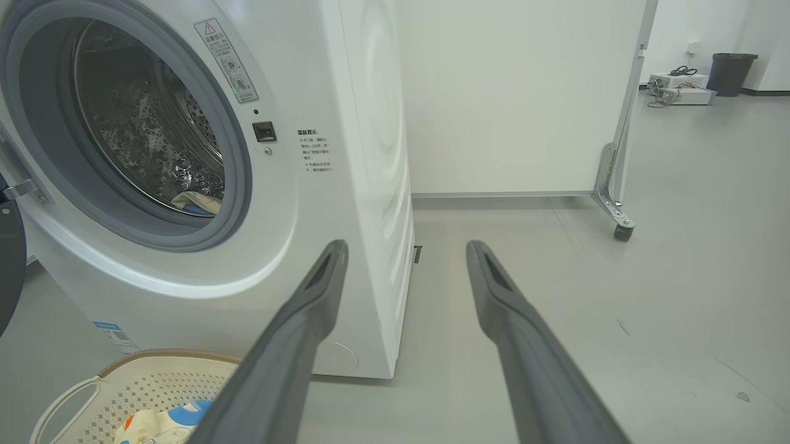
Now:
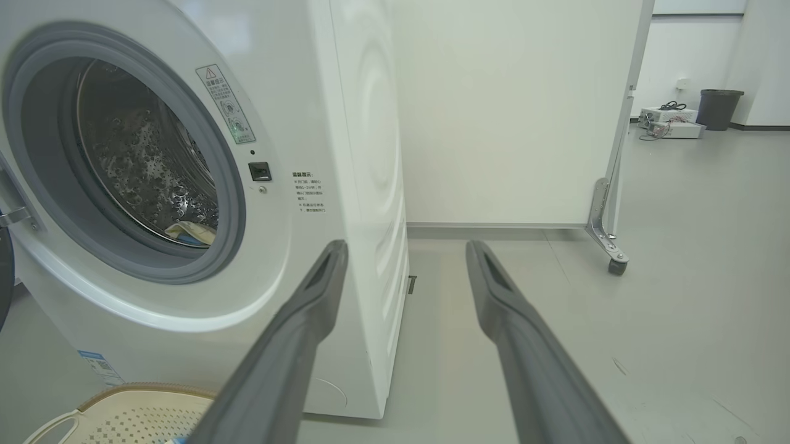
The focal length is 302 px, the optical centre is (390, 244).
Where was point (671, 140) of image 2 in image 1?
[680, 106]
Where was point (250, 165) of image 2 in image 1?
[254, 125]
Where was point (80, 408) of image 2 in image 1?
[100, 374]
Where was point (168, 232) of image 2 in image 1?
[174, 202]
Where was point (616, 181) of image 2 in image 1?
[623, 147]
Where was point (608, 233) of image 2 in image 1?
[615, 200]
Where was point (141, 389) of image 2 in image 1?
[158, 355]
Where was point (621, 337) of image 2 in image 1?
[625, 300]
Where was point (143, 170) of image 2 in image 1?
[145, 143]
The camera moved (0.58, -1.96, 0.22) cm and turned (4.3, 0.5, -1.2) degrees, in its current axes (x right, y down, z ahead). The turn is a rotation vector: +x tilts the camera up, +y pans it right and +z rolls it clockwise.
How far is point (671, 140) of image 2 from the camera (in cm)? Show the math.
Match in image 1: (680, 106)
Lens distortion: too large to triangulate
Estimated depth ≈ 234.4 cm
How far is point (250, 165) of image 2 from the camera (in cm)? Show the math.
Match in image 1: (254, 125)
Lens distortion: small
Corrected for the turn = (254, 125) rotated by (-4.3, -0.5, 1.2) degrees = (257, 147)
Shift in y = 147 - 165 = -18 px
Pixels from centre = 147 - 244 = -97 px
Depth = (focal length * move down - pixels from centre * move ahead) / shift = (302 * (-1.96) - (-97) * 0.22) / (-18) = (-591.92 - (-21.34)) / (-18) = -570.58 / (-18) = 31.7 cm
